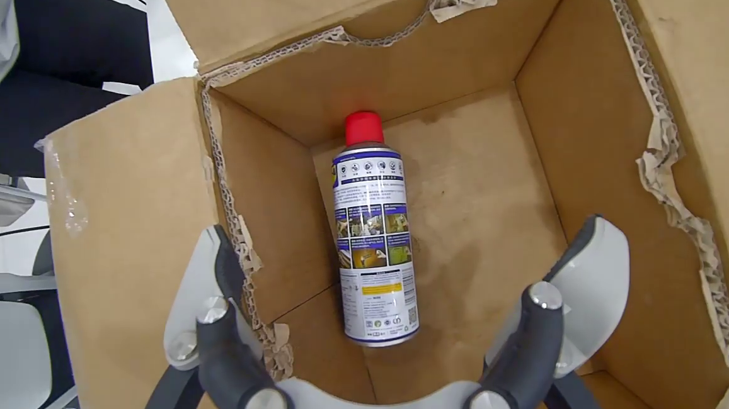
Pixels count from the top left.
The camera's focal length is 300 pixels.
the spray can longest dimension	195 millimetres
the spray can - width	60 millimetres
less depth (the red cap vs the cardboard box)	The cardboard box
estimated depth of the spray can	238 millimetres
